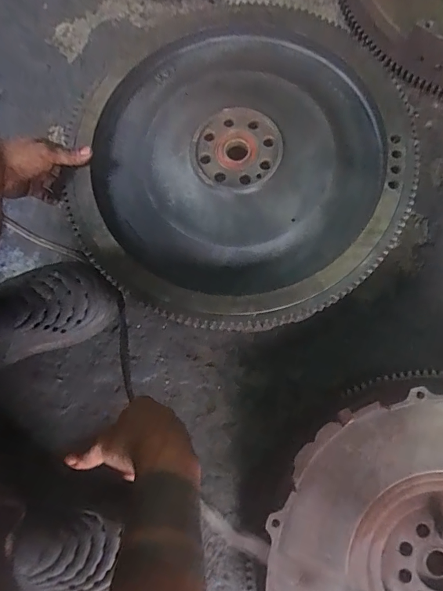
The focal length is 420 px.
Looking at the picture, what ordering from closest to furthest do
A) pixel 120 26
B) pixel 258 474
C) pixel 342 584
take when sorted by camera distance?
pixel 342 584, pixel 258 474, pixel 120 26

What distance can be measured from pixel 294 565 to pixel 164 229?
1.542 feet

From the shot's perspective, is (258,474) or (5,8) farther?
(5,8)

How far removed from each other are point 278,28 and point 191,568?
2.208 ft

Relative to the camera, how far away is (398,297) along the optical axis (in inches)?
24.08

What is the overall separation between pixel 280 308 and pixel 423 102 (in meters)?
0.46

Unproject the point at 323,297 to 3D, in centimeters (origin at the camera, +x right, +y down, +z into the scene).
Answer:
(13.2, 0.6, 51.5)

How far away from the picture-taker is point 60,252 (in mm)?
684

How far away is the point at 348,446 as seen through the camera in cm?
52.5

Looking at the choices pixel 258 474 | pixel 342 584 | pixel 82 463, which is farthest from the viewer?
pixel 258 474

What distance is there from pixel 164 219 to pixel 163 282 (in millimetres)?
94

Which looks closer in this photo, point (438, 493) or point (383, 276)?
point (438, 493)

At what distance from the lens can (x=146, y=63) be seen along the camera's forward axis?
0.66m

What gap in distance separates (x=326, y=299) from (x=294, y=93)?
299mm

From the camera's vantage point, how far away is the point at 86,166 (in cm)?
59.5

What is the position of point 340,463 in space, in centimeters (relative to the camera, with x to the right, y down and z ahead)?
(15.8, 22.2, 52.8)

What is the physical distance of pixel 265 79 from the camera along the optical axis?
1.979ft

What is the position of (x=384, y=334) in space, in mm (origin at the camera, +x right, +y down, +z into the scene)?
(246, 61, 599)

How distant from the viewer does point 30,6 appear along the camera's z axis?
0.79m

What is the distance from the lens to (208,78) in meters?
0.62

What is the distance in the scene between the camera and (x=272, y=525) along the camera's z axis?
477 millimetres

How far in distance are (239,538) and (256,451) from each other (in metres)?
0.18

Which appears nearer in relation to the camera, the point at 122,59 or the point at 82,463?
the point at 82,463
